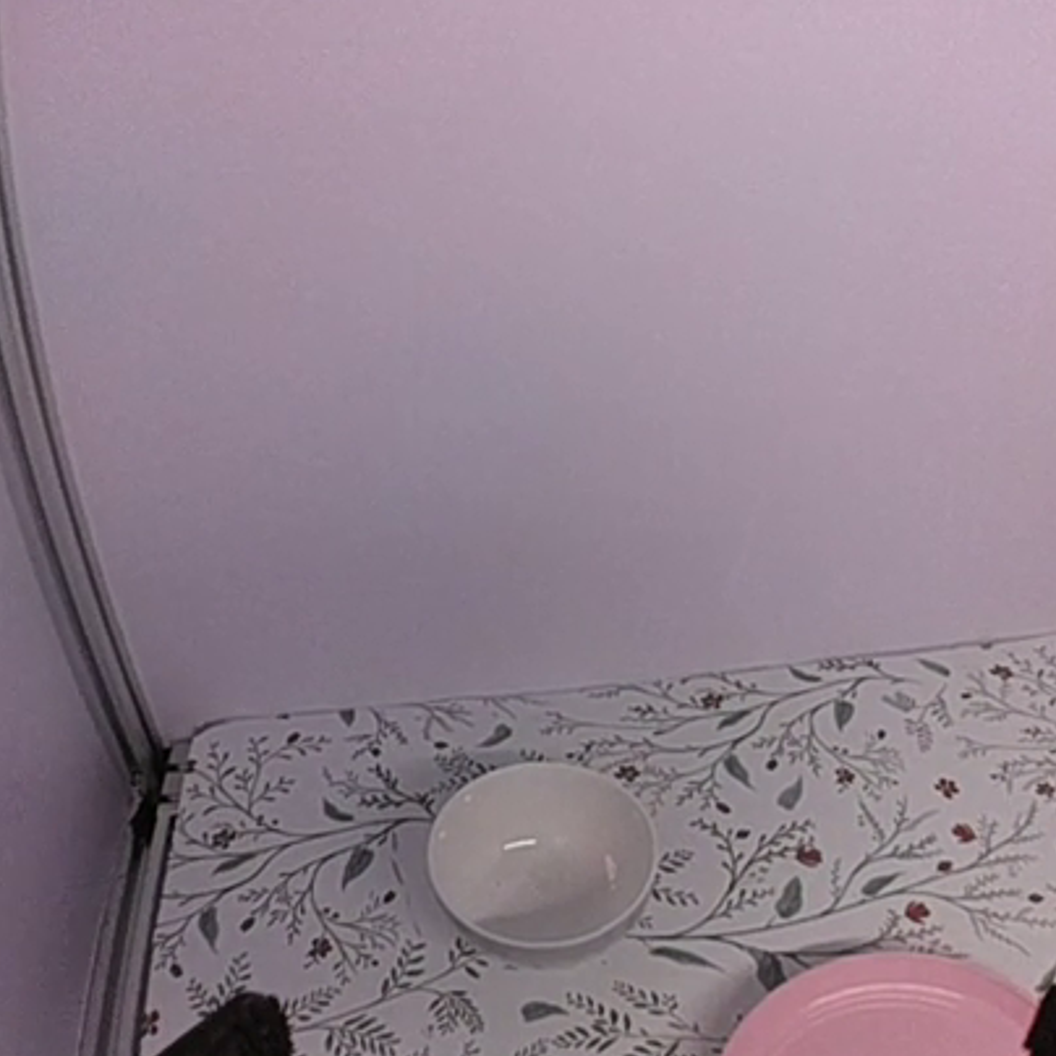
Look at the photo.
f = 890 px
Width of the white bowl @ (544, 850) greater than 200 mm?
No.
